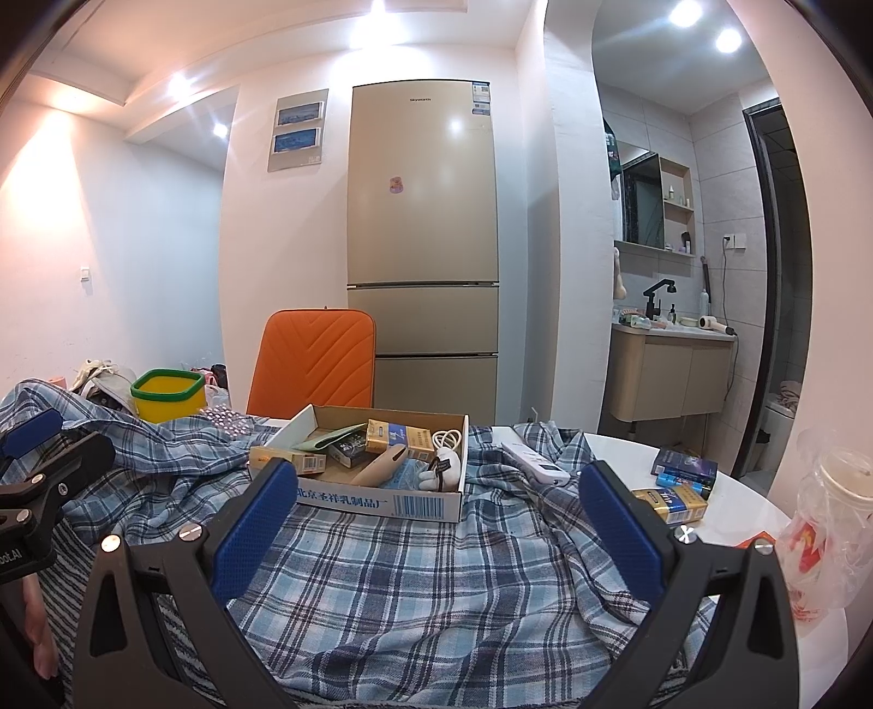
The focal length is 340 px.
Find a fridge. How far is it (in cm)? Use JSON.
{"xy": [423, 183], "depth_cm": 103.6}
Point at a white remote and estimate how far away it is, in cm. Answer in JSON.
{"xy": [525, 458], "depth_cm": 38.2}
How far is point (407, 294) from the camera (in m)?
1.12
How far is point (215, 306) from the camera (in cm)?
305.5
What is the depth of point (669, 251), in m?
1.50
